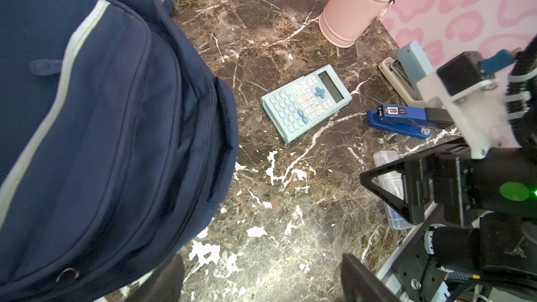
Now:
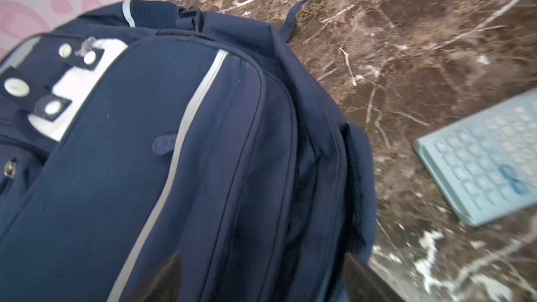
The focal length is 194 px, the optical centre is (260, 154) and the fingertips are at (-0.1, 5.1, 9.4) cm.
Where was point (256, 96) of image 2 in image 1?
[144, 42]
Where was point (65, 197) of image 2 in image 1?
out of view
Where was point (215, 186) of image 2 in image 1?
[113, 99]
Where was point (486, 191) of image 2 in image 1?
[292, 123]
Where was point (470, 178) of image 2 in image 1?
[285, 117]
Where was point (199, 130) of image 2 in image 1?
[89, 58]
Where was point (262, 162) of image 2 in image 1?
[153, 94]
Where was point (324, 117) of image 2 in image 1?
[200, 66]
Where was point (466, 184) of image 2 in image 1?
[284, 120]
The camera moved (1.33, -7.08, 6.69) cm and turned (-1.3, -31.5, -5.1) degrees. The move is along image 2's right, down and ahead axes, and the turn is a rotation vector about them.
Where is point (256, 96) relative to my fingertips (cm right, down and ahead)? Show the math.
Same point in image 1: (144, 42)
Lens distortion: small, but non-square pixels can throw off triangulation
Estimated depth ≈ 14.6 cm
Right of the camera ≈ -0.3 cm
Down from the camera ≈ -4.2 cm
From the fingertips = (right, down, depth) - fingertips = (-0.3, -4.2, 14.6) - (-0.1, 5.1, 9.4) = (-0.2, -9.3, 5.2) cm
Between the fingers? no
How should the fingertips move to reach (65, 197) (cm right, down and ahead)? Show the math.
Same point in image 1: out of view, so can't triangulate
Estimated depth ≈ 14.2 cm
Right of the camera ≈ -14.4 cm
Down from the camera ≈ 3.0 cm
From the fingertips = (right, down, depth) - fingertips = (-14.4, 3.0, 14.2) - (-0.1, 5.1, 9.4) = (-14.3, -2.1, 4.8) cm
Between the fingers? no
